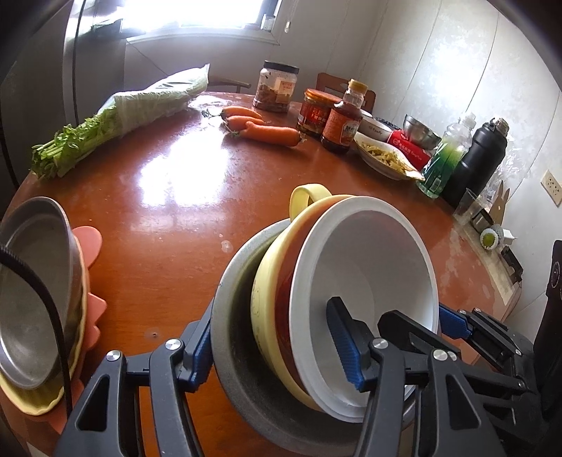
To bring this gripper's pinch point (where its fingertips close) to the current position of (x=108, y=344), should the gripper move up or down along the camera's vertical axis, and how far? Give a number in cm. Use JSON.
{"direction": "down", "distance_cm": 3.5}

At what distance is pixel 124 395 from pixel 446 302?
1.031 ft

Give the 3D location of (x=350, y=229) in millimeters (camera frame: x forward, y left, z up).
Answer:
(115, -40, 9)

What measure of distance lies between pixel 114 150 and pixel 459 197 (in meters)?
0.737

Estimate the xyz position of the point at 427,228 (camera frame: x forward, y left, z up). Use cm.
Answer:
(30.6, -25.6, 3.0)

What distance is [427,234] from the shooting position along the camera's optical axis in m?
0.292

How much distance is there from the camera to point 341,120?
33.4 cm

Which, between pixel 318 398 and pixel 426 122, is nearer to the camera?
pixel 318 398

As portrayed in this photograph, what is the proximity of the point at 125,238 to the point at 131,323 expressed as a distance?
8.1 cm

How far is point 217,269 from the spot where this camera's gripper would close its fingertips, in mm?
64

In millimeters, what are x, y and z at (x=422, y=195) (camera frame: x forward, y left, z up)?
(394, -320, 113)

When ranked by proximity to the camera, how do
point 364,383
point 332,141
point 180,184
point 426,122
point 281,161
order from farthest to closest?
1. point 426,122
2. point 332,141
3. point 281,161
4. point 180,184
5. point 364,383

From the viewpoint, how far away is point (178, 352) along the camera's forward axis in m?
0.071

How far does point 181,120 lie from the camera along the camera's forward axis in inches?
13.61

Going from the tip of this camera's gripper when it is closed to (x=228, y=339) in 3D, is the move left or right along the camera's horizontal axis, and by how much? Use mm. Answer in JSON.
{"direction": "left", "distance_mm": 21}

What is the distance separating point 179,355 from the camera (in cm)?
7.0

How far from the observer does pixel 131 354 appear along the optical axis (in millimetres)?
107

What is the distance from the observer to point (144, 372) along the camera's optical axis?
5.9cm

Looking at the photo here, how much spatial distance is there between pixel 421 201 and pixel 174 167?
1.469 ft

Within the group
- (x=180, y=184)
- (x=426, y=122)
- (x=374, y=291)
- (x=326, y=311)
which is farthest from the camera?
(x=426, y=122)

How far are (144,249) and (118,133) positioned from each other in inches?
9.97

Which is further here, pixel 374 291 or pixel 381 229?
pixel 374 291

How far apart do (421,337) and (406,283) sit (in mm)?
45

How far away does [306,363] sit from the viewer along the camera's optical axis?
0.216 feet

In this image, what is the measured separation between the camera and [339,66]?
1.046 metres

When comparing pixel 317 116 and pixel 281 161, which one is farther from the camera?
pixel 317 116

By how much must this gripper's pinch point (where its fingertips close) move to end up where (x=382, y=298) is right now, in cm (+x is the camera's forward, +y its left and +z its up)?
(0.6, -7.3, -0.3)
